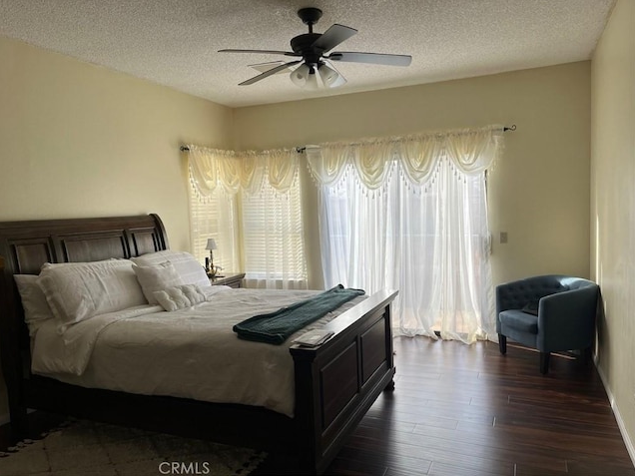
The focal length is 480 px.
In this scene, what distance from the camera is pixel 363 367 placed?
3246mm

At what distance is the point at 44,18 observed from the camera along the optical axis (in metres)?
3.14

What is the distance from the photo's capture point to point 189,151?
5.21 meters

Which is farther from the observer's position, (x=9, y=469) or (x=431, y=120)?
(x=431, y=120)

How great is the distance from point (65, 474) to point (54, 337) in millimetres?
839

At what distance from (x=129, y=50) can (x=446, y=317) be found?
153 inches

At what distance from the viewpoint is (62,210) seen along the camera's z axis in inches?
151

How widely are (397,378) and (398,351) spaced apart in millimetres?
717

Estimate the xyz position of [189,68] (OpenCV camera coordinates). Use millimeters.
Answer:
(-1157, -1531, 4351)

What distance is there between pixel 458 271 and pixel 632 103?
2568 mm

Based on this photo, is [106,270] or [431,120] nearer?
[106,270]

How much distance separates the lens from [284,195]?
5.84m

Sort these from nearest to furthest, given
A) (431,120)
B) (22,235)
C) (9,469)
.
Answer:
(9,469)
(22,235)
(431,120)

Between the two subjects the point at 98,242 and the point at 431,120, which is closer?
the point at 98,242

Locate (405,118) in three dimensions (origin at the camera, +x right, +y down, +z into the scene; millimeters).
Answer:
(965, -1308, 5274)

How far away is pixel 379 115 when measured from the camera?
538cm

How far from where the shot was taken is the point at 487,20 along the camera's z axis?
343cm

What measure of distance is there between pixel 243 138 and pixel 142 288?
2.96 m

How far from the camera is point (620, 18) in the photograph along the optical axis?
3.07m

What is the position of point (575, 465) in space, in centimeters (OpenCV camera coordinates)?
(141, 124, 264)

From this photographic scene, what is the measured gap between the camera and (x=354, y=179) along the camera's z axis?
546 centimetres

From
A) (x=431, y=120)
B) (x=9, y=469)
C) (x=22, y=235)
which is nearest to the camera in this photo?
(x=9, y=469)

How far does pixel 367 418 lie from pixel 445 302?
2116mm
